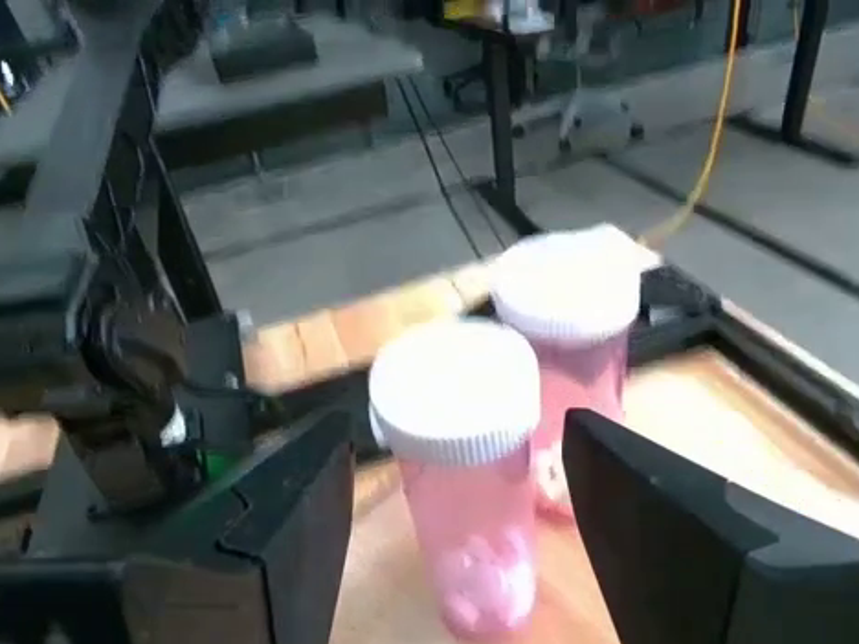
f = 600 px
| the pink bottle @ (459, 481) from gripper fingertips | 20mm |
